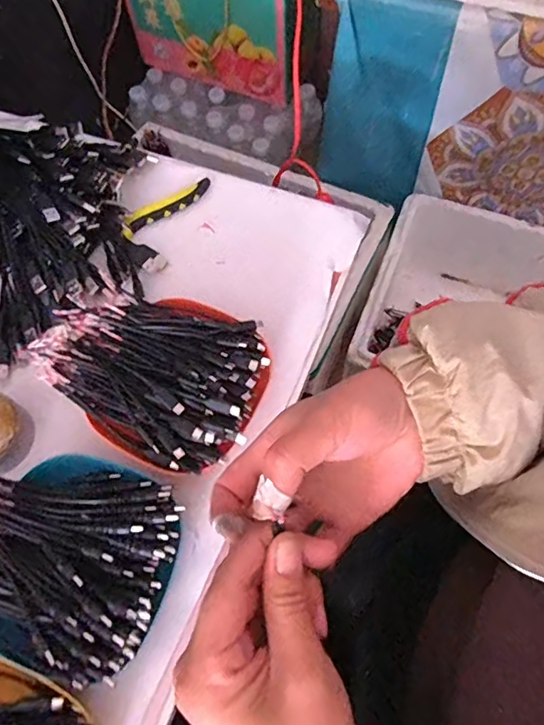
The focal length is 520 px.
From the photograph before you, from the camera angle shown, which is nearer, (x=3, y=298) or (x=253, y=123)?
(x=3, y=298)

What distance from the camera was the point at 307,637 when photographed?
240 millimetres

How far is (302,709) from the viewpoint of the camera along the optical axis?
0.744 feet

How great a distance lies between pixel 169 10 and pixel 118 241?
2.078 ft

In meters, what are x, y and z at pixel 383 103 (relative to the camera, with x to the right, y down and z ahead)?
(0.172, -0.399, 0.782)

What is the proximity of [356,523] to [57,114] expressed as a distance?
2.835 feet

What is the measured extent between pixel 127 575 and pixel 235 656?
0.16m

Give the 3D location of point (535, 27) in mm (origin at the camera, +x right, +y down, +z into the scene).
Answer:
(312, -398, 594)

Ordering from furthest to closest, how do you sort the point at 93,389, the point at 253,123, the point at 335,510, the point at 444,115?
1. the point at 253,123
2. the point at 444,115
3. the point at 93,389
4. the point at 335,510

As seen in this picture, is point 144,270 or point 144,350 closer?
point 144,350

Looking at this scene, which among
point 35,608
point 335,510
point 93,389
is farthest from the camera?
point 93,389

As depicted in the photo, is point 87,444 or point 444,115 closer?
point 87,444

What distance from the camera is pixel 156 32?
3.102ft

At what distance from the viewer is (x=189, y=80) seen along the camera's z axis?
1.01m

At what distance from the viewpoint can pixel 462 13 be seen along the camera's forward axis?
0.61 m

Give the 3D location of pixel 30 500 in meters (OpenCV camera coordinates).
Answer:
(-0.174, 0.099, 0.389)

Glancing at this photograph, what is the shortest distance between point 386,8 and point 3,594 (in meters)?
0.74

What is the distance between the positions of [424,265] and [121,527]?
83.1 cm

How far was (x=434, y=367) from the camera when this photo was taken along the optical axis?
0.29 meters

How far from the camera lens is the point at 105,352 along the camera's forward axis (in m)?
0.42

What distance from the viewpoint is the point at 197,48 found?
3.058 ft

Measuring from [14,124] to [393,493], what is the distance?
1.890ft

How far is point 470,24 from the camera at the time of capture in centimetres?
61.0
